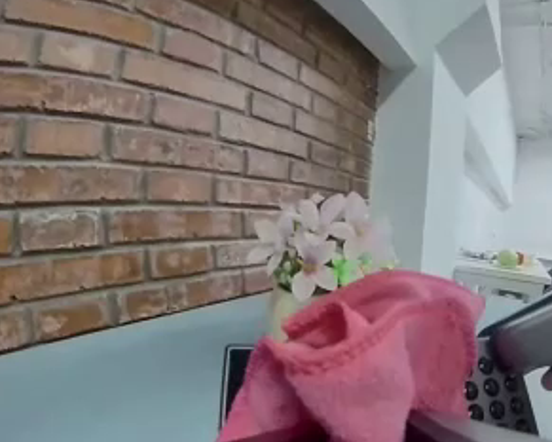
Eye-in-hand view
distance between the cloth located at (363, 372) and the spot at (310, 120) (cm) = 66
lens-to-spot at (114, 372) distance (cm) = 27
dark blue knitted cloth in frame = No.
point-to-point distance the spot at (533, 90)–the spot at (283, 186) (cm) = 428
